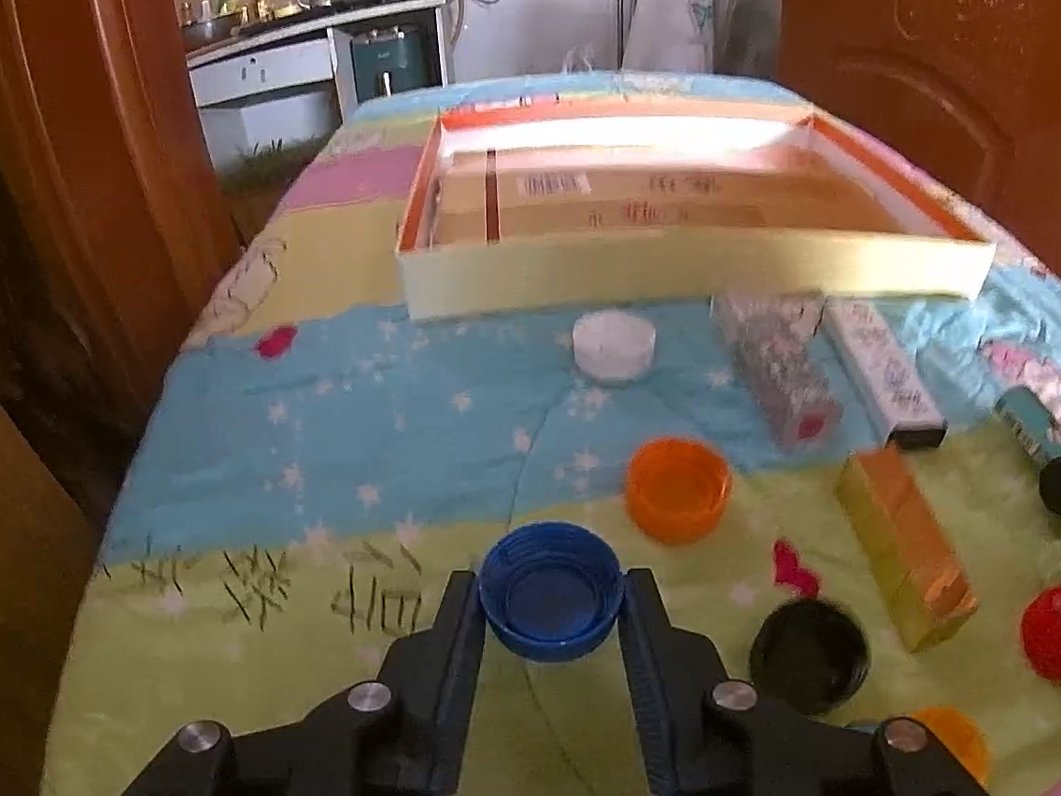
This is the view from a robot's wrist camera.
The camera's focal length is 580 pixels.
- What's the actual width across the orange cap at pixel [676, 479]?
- 1.2in
